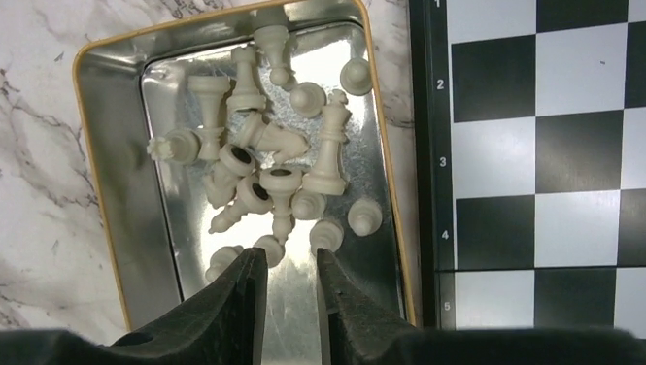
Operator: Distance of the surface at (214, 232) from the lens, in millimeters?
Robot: 207 mm
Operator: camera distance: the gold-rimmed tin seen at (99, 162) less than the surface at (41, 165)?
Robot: yep
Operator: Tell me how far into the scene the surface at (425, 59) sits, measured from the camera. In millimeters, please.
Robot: 175 mm
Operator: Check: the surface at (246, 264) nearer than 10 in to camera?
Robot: yep
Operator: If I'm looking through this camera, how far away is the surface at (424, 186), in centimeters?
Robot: 18 cm
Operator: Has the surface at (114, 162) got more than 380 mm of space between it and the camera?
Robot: nope
